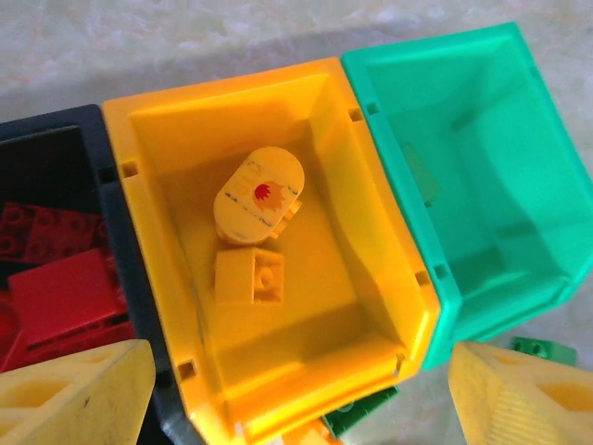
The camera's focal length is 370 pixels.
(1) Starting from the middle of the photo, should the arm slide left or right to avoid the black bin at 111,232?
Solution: Right
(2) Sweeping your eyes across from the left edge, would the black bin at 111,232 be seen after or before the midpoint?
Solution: Before
